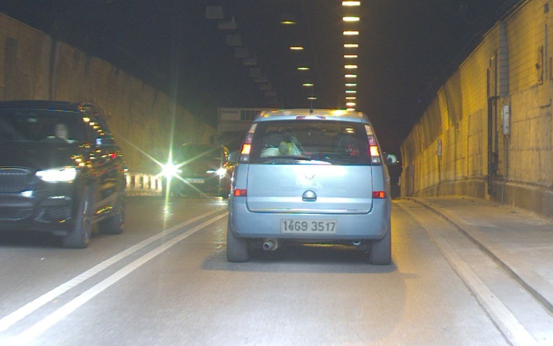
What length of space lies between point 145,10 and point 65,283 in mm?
29017

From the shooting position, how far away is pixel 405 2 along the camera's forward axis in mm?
44035

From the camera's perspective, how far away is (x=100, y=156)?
776 inches

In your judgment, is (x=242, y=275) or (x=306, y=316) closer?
(x=306, y=316)

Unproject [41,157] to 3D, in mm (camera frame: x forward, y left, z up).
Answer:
(19255, 2616, 174)

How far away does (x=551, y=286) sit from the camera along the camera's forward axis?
14507mm

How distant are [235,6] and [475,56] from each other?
22.2 feet

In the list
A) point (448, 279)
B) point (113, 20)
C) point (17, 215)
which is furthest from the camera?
point (113, 20)

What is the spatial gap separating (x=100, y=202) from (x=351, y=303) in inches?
237

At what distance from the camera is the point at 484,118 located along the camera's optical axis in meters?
43.1

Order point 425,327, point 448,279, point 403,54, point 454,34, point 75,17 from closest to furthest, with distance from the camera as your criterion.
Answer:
point 425,327
point 448,279
point 75,17
point 454,34
point 403,54

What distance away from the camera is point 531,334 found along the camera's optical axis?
39.1 feet

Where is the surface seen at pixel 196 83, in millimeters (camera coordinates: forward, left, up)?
(64392, 2985, 3346)

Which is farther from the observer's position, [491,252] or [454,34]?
[454,34]

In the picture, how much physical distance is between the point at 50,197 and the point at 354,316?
6.86 metres

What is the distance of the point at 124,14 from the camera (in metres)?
42.9

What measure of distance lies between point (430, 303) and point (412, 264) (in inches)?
154

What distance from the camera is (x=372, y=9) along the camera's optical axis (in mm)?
46936

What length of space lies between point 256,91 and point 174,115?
50.7ft

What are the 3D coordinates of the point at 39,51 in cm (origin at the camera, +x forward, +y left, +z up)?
(3638, 499, 255)

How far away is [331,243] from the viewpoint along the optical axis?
16.5 meters

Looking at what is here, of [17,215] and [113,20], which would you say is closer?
[17,215]

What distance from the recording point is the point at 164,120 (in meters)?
59.2
